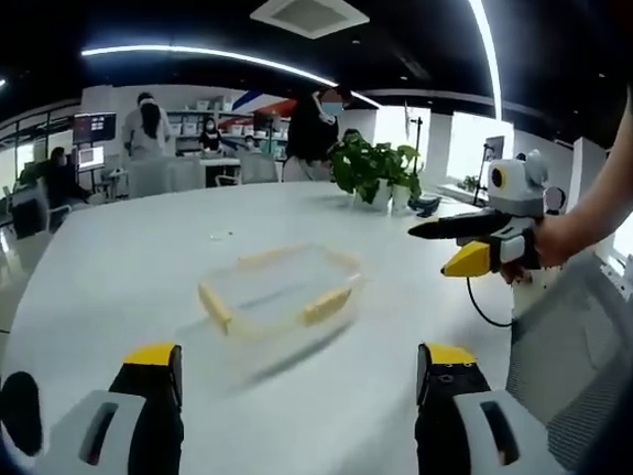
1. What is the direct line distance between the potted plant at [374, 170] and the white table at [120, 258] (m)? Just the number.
0.788
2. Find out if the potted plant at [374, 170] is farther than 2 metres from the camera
No
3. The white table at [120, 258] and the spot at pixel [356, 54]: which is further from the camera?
spot at pixel [356, 54]
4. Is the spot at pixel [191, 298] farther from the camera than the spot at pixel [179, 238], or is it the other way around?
spot at pixel [179, 238]
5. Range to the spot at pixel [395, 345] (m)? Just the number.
0.246
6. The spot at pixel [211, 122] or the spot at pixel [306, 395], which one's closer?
spot at pixel [306, 395]
